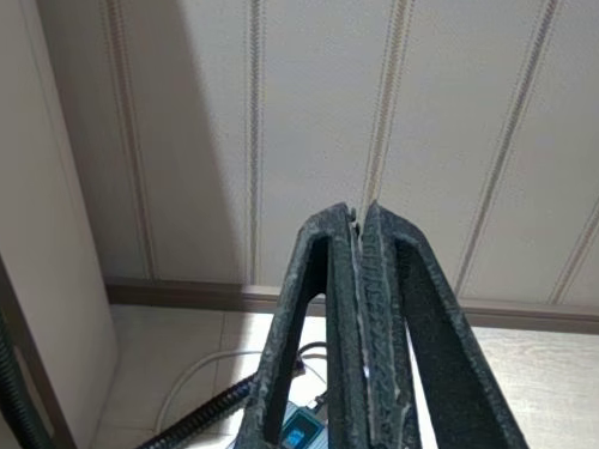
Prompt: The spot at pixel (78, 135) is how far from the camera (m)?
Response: 0.808 meters

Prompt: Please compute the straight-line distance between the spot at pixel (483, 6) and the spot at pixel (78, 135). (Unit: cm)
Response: 42.2 centimeters

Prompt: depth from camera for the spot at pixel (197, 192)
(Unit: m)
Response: 0.862 meters

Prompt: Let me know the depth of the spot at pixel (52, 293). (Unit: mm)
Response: 690 millimeters

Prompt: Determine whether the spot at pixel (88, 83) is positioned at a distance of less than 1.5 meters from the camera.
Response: Yes

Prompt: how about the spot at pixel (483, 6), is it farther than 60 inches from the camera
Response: No

